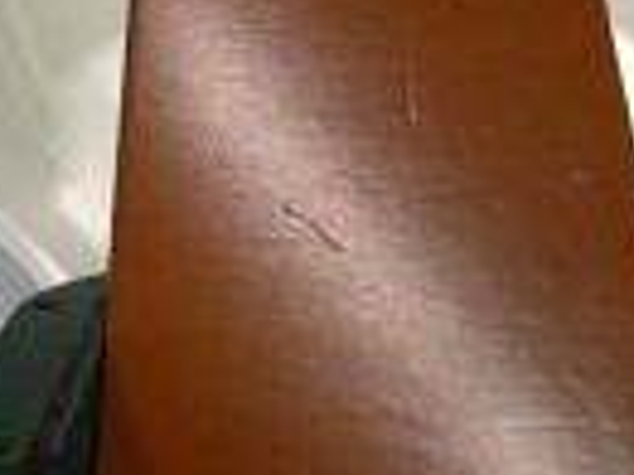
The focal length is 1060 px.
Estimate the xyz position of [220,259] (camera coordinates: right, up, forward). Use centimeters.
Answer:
(-0.8, -0.2, 9.1)

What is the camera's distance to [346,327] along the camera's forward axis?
0.089 m

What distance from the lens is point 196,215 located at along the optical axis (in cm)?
9.3

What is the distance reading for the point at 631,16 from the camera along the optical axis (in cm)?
31.8

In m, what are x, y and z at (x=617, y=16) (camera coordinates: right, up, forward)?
(0.088, 0.064, 0.319)

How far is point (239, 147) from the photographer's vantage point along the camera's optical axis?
3.80 inches

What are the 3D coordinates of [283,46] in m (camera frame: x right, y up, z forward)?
(-0.003, 0.018, 0.102)

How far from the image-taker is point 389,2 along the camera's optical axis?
0.347ft

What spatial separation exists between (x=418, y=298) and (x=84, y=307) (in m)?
0.029

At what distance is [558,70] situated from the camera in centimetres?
10.2

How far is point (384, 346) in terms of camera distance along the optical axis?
8.8 cm

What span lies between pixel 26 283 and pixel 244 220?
0.183 meters

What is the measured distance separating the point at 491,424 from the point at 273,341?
0.019 meters

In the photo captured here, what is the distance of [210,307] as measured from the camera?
0.291 feet

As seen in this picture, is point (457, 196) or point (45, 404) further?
point (457, 196)

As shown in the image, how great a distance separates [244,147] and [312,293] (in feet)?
0.052

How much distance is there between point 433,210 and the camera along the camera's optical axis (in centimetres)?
9.5

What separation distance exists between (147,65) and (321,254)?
0.026 meters

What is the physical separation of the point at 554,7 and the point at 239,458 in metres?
0.055
